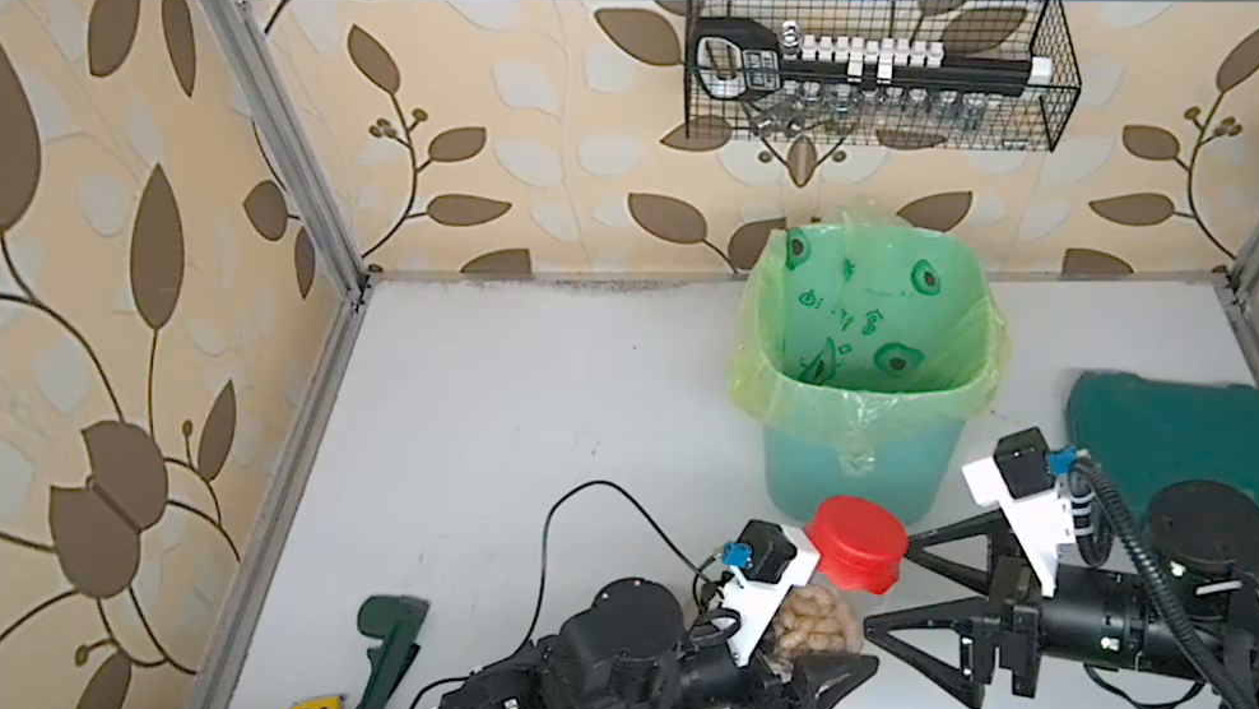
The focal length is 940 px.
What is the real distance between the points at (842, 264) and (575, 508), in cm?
42.1
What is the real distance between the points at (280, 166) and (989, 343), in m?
0.835
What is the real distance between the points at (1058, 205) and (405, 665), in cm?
91.0
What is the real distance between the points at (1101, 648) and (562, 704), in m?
0.324
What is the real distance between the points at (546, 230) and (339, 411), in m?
0.334
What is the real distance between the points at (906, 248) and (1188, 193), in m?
0.472
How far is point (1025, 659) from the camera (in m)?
0.536
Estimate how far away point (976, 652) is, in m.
0.525
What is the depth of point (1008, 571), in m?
0.558
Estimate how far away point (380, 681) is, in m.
0.877
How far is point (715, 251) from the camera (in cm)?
123.0
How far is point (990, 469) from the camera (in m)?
0.545
